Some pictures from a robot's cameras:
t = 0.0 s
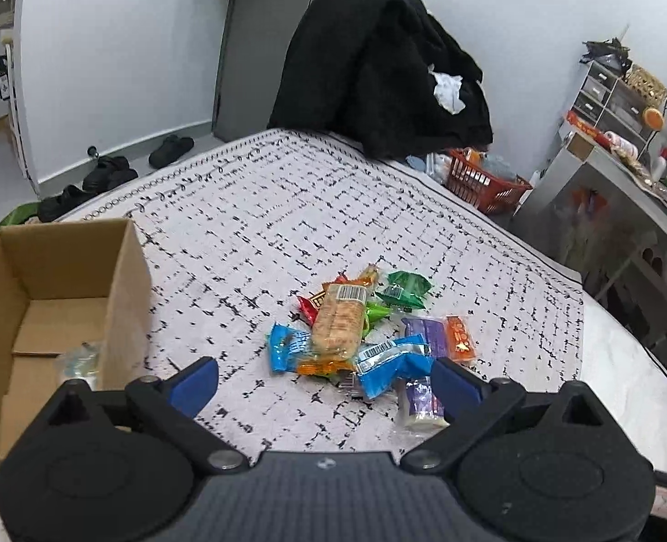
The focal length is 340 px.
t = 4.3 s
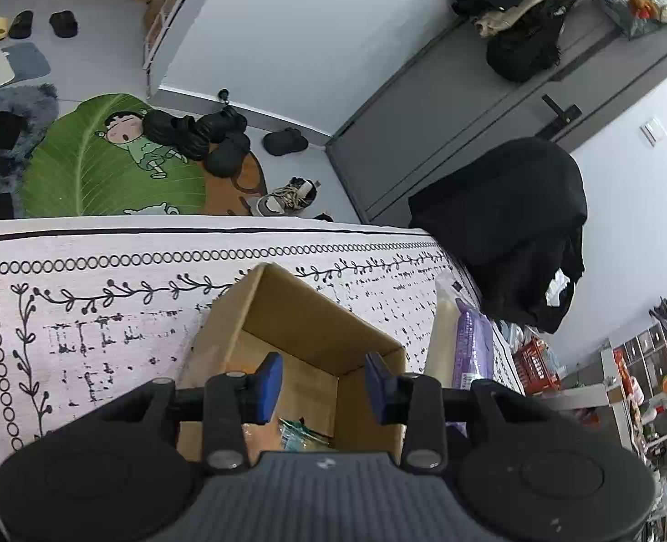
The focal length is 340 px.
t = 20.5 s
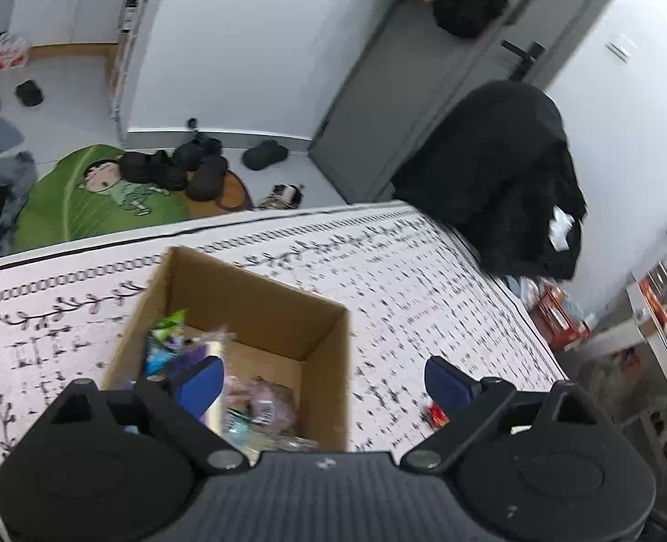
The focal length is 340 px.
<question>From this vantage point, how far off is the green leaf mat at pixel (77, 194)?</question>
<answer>799 mm</answer>
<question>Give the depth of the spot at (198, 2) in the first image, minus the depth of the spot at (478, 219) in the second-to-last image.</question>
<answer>337 mm</answer>
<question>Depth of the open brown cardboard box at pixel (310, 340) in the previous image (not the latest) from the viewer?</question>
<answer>304 mm</answer>
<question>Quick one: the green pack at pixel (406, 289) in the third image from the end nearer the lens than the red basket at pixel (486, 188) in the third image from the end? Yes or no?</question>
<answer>Yes</answer>
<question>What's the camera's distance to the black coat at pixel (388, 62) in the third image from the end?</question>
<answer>512 mm</answer>
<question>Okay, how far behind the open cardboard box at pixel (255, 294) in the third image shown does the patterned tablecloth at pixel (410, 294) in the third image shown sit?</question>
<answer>207 mm</answer>
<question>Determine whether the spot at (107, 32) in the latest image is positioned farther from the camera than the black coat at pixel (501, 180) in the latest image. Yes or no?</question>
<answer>Yes</answer>
